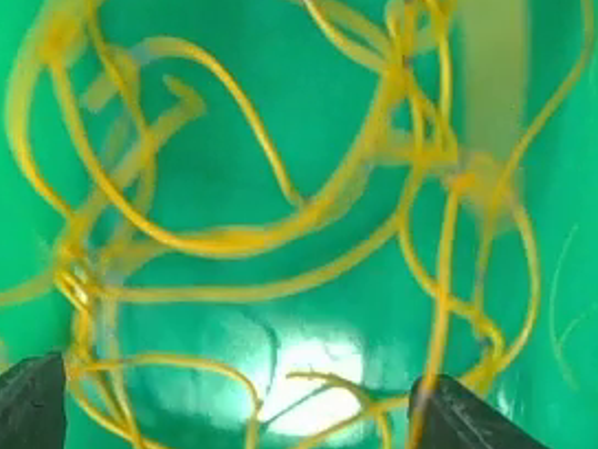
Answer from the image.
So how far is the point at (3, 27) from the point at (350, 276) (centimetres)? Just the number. 8.6
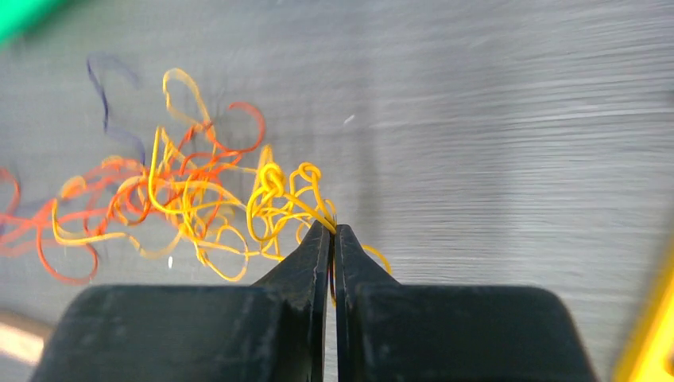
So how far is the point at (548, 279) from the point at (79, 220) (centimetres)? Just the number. 34.5
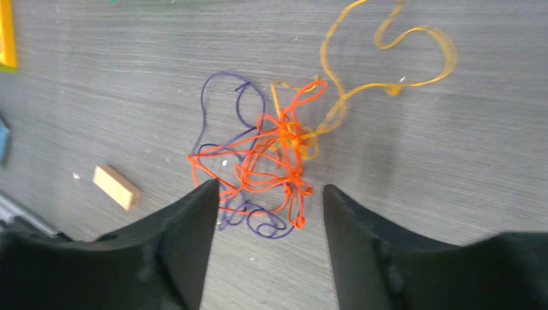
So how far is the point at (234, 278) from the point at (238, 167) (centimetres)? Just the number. 11.4
